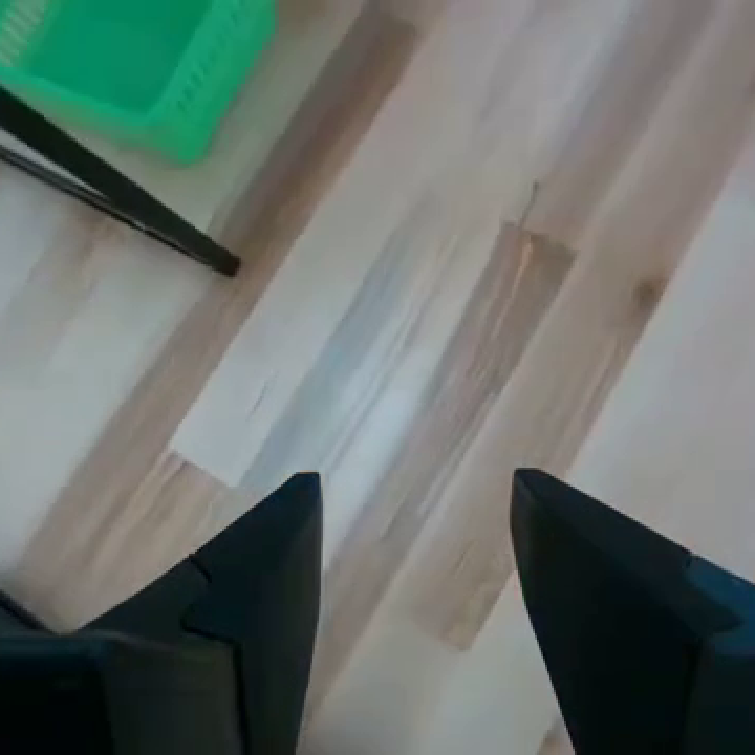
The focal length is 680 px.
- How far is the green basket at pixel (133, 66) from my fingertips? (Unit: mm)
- Roughly 340 millimeters.
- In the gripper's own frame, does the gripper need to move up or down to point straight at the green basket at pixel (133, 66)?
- Up.
